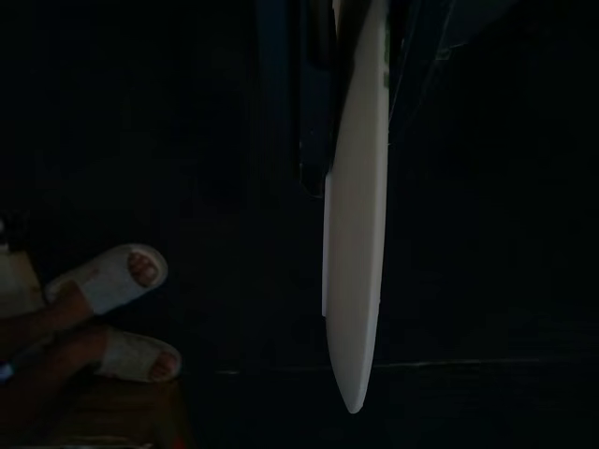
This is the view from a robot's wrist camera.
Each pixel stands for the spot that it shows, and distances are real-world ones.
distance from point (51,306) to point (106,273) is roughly one hundred eight millimetres
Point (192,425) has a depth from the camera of eight hundred thirty-two millimetres.
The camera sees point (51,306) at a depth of six hundred seventy millimetres.
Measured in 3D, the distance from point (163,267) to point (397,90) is seven hundred fourteen millimetres.
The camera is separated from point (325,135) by seventy-seven millimetres.
